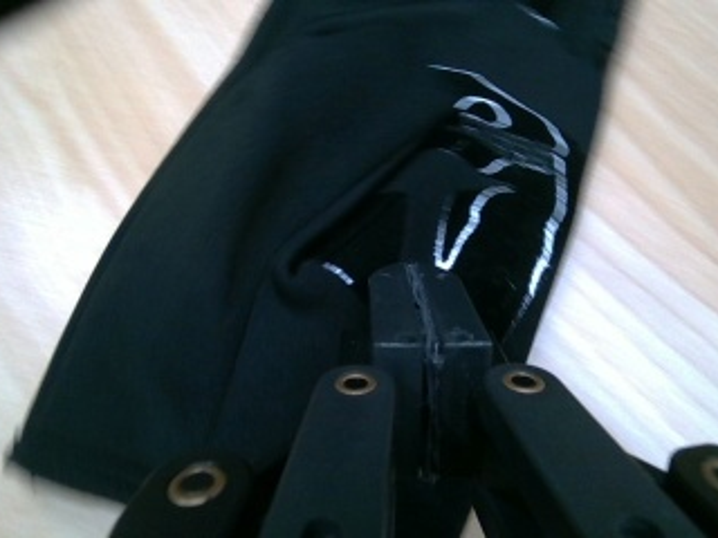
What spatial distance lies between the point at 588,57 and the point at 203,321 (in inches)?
4.79

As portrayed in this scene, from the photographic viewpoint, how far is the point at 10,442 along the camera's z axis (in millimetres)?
106

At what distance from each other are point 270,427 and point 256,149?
6.1 cm

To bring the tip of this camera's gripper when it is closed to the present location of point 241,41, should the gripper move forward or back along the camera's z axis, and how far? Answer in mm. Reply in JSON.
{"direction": "forward", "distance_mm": 27}

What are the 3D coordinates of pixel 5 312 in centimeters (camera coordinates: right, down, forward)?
(-8.4, 1.0, 11.6)

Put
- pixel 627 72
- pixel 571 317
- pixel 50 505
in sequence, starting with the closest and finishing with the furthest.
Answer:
pixel 50 505 < pixel 571 317 < pixel 627 72

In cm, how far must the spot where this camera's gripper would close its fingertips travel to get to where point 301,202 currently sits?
3.3

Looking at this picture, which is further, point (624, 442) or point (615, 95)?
point (615, 95)

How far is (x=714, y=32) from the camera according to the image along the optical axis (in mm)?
146

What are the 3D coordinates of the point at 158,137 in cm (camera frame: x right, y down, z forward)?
(-5.4, -3.5, 13.2)

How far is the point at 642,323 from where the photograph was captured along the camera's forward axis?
0.383 feet

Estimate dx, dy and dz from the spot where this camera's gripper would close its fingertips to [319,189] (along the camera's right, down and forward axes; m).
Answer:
(-0.020, -0.025, 0.002)

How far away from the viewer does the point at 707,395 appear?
111mm

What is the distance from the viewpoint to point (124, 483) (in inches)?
3.45

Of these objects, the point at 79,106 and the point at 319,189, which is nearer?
the point at 319,189

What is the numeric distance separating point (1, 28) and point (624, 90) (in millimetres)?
182

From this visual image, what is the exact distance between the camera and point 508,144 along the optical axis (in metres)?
0.118

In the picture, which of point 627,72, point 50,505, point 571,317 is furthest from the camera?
point 627,72

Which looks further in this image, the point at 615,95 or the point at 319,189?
the point at 615,95

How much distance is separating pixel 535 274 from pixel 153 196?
85 mm

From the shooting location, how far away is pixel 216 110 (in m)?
0.123

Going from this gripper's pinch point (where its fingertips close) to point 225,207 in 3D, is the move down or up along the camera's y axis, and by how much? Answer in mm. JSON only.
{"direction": "up", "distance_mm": 20}

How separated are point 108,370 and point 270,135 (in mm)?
61

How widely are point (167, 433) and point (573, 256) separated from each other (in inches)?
3.81

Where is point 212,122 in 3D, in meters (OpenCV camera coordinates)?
(-0.036, -0.036, 0.121)

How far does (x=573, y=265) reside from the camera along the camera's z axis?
0.381ft

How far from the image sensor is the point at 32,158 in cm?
13.0
